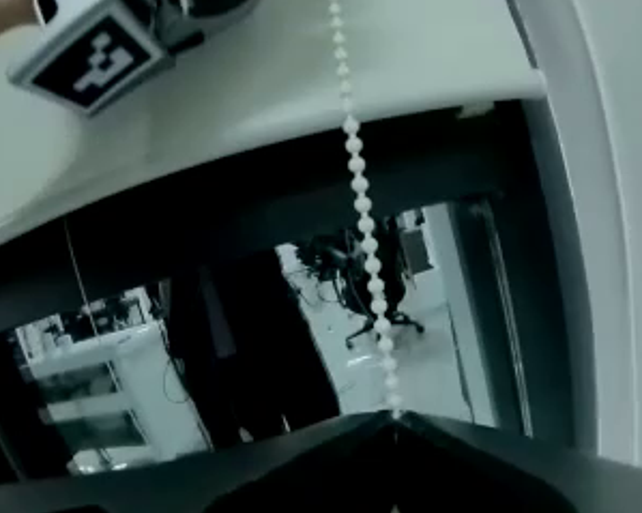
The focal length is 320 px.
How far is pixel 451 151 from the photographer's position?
26.5 centimetres

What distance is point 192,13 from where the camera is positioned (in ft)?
0.47

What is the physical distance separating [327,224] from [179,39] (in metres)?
0.18

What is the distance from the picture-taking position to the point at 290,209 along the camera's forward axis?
281 mm

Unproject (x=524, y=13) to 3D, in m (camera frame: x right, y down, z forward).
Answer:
(0.160, -0.208, 0.198)

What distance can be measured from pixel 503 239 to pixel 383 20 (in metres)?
0.26

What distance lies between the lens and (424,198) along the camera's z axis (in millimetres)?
272

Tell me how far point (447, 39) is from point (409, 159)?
10.3 centimetres

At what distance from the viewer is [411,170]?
26.9cm

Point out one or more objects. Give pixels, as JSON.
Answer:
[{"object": "beads", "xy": [355, 162]}]

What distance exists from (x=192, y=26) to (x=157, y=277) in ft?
0.70

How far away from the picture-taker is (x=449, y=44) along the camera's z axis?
203 mm

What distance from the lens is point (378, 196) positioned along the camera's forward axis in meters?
0.28

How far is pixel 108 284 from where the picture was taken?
0.30 metres

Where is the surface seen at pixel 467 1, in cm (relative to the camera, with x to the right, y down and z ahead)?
(10.5, -20.5, 20.0)
